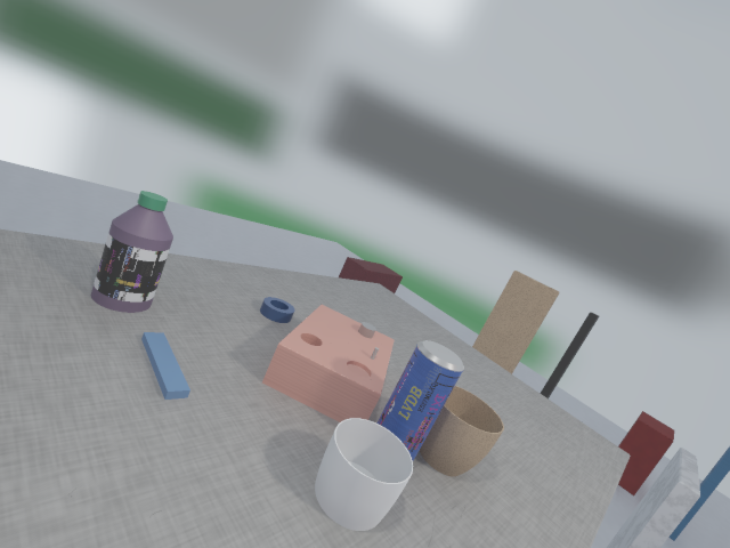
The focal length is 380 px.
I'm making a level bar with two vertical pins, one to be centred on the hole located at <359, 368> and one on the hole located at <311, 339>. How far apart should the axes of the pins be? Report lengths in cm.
7.1 cm.
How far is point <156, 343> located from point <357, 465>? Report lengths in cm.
25.1 cm.
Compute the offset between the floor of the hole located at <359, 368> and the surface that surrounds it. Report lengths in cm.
0.5 cm.
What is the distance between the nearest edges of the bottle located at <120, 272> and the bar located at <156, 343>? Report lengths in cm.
5.9 cm.
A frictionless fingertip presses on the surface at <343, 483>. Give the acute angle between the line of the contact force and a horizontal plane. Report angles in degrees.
2°.
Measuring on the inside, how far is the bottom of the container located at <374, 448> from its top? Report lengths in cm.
4.7 cm.
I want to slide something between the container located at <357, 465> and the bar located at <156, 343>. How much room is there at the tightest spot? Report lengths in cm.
14.5 cm.
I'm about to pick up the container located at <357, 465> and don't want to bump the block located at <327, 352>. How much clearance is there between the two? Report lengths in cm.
5.8 cm.
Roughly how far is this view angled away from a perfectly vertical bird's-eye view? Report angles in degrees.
78°.
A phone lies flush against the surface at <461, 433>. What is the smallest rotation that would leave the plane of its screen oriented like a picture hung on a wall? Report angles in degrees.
2°.
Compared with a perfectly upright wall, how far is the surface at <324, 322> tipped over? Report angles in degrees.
90°.
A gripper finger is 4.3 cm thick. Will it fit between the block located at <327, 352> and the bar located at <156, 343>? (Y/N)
Y.
